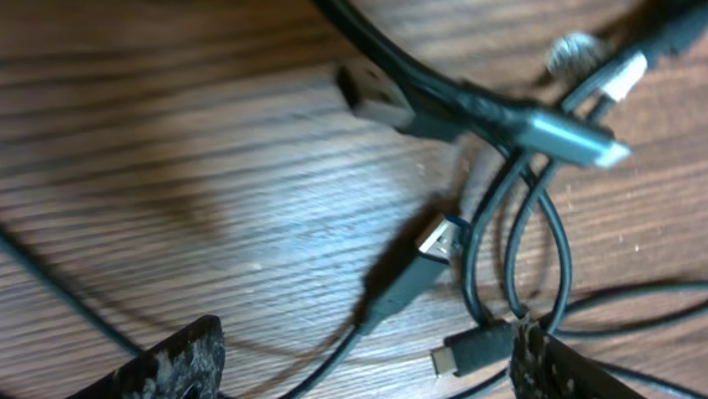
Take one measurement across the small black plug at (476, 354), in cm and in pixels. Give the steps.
True size ≈ 1.3 cm
Endpoints: (468, 331), (481, 369)
Size in pixels = √((481 − 468)² + (369 − 331)²) = 40 px
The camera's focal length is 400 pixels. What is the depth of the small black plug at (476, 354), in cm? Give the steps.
Distance = focal length × true size ÷ size in pixels = 400 × 1.3 ÷ 40 = 13.0 cm
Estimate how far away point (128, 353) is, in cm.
12.4
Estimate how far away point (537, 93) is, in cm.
10.2
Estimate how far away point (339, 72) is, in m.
0.089
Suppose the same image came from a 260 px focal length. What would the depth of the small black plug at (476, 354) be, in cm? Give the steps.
Distance = focal length × true size ÷ size in pixels = 260 × 1.3 ÷ 40 = 8.4 cm
